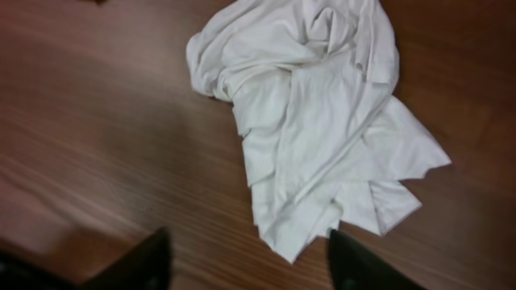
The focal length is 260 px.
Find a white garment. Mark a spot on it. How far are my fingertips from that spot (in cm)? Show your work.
Where the fingertips would meet: at (254, 240), depth ≈ 9.5 cm
White garment: at (291, 57), depth ≈ 31.5 cm
Ahead = object depth - fingertip depth = 31.5 - 9.5 = 22.0 cm
Right of the fingertips ≈ 4.4 cm
Down from the fingertips ≈ -14.0 cm
Total distance = √(ahead² + right² + down²) = √(22.0² + 4.4² + (-14.0)²) = 26.4 cm
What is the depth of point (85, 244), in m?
0.41
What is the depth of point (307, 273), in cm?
36.0
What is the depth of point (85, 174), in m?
0.41
